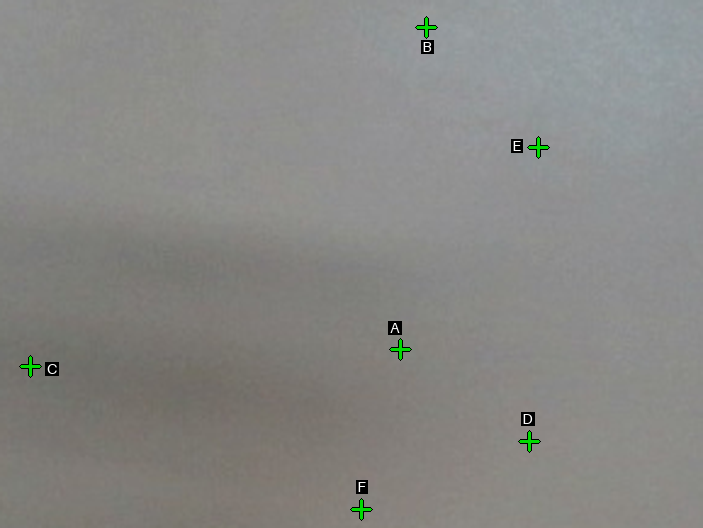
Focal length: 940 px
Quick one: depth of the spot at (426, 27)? 24.5 inches
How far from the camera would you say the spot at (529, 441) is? 25.8 inches
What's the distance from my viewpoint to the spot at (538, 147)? 24.6 inches
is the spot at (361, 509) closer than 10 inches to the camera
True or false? false
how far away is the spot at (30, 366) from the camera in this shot 26.9 inches
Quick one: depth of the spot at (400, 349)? 25.8 inches
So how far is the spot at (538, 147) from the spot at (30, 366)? 15.5 inches
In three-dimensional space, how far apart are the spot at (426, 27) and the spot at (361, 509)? 13.3 inches
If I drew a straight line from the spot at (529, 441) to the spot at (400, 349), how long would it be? 4.4 inches
